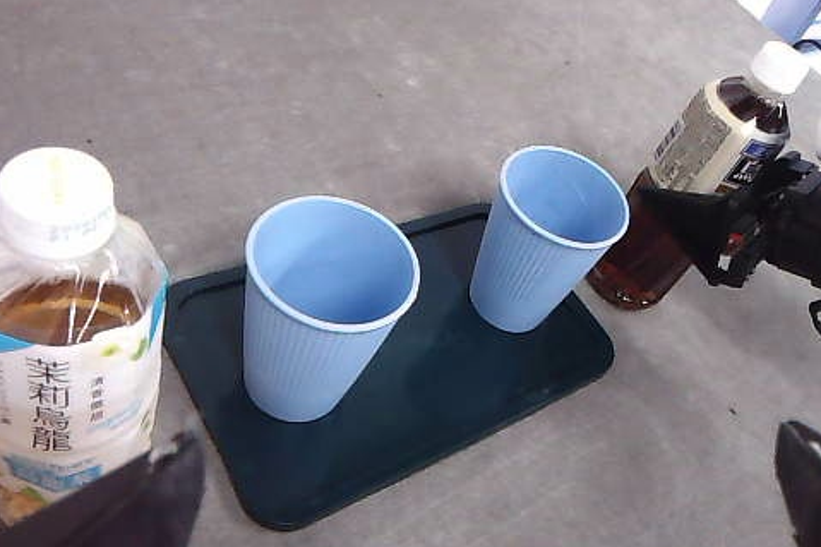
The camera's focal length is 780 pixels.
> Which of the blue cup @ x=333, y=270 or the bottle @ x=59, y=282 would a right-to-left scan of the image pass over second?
The bottle.
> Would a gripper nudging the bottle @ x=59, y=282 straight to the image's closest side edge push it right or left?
Left.
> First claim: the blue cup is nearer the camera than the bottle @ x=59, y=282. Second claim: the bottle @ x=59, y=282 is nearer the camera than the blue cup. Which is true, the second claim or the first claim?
The second claim.
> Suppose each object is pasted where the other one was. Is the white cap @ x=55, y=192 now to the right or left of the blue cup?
Right.
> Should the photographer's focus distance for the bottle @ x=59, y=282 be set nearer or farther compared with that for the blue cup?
Nearer.
